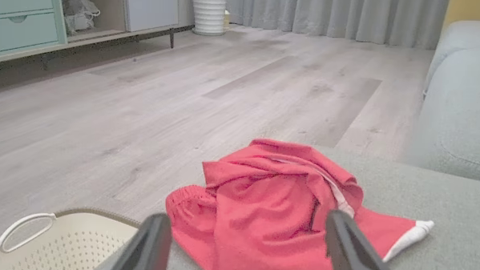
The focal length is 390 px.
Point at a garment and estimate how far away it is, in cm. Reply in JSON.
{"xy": [247, 219], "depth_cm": 32.1}
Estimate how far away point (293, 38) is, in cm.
354.3
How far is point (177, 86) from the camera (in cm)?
204.4
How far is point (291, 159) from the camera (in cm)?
37.2
